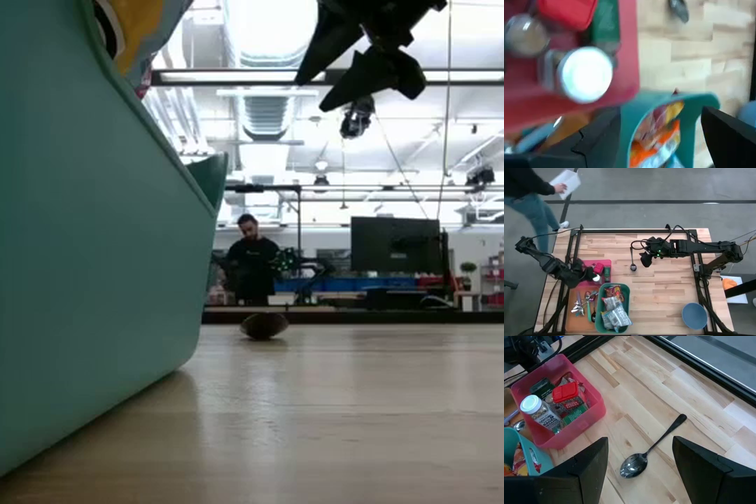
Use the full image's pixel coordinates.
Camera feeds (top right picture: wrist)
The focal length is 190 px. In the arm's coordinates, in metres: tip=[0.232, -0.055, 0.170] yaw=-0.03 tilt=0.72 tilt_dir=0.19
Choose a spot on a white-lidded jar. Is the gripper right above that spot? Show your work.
White-lidded jar: pixel (586, 74)
Where the gripper would land: (598, 88)
Gap right in the image ≈ -0.011 m
Gap up in the image ≈ 0.014 m
Image right, in the arm's axes = (cos(yaw), sin(yaw)) = (cos(-0.03), sin(-0.03)) = (1.000, -0.030)
Image up, in the arm's axes = (-sin(yaw), cos(yaw)) = (0.030, 1.000)
Move = gap right · image right + gap up · image up = -0.011 · (1.000, -0.030) + 0.014 · (0.030, 1.000) = (-0.011, 0.014) m
New position = tip + move = (0.232, -0.055) + (-0.011, 0.014) = (0.221, -0.041) m
Length of the move = √((-0.011)² + 0.014²) = 0.018 m
Lined up (within 0.02 m)? 0.018 < 0.02, so yes
